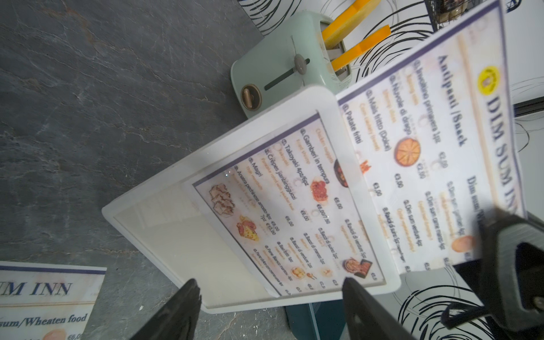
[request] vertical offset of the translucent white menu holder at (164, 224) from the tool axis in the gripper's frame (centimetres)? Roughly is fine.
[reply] down: 2
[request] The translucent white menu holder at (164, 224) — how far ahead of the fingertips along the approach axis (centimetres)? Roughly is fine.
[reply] 6
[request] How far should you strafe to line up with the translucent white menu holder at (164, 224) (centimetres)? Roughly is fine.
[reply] left: 9
